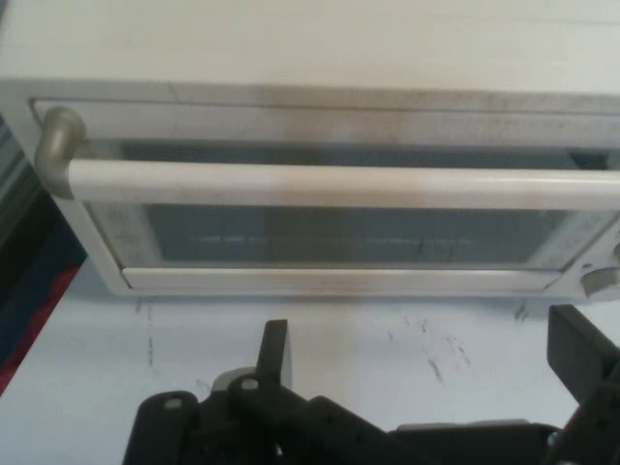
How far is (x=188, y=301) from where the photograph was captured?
1.889 ft

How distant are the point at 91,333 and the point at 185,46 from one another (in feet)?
1.083

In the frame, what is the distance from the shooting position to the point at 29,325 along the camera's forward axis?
57.0cm

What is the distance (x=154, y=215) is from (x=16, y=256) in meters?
0.221

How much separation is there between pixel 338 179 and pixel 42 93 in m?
0.166

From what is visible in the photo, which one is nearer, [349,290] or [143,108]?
[143,108]

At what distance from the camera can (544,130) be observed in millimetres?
352

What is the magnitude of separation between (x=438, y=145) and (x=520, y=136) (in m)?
0.049

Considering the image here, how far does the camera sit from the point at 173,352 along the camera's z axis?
0.547 m

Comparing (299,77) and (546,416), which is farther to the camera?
(546,416)

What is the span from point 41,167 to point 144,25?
97 millimetres

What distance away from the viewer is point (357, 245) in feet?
1.884

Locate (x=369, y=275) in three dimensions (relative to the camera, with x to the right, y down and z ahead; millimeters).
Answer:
(56, 42, 560)

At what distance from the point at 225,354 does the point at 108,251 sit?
145 mm

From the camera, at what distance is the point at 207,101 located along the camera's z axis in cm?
32.6

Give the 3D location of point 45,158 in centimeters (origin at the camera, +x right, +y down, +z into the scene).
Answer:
(-13.9, -3.9, 31.0)

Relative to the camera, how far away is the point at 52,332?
0.551 metres

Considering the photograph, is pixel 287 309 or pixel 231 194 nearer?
pixel 231 194

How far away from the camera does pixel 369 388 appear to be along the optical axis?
53.9 cm

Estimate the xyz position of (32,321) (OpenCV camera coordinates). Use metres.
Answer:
(-0.269, 0.087, 0.571)

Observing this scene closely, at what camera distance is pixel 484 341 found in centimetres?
56.9
